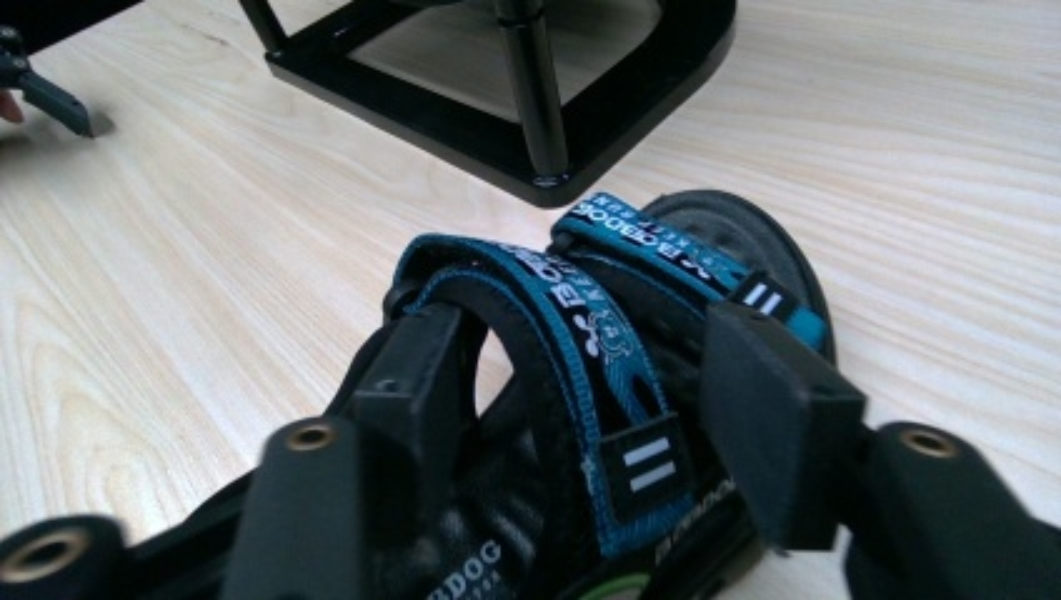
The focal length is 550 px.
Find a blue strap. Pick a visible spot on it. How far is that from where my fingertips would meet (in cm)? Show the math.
Where the fingertips would meet: at (572, 331), depth ≈ 11.2 cm
Blue strap: at (691, 271), depth ≈ 11.6 cm
Ahead = object depth − fingertip depth = 11.6 − 11.2 = 0.4 cm
Right of the fingertips ≈ 2.6 cm
Down from the fingertips ≈ -1.3 cm
Distance = √(ahead² + right² + down²) = √(0.4² + 2.6² + (-1.3)²) = 2.9 cm
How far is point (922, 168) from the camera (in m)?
0.20
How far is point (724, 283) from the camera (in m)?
0.11
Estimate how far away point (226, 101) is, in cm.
35.4
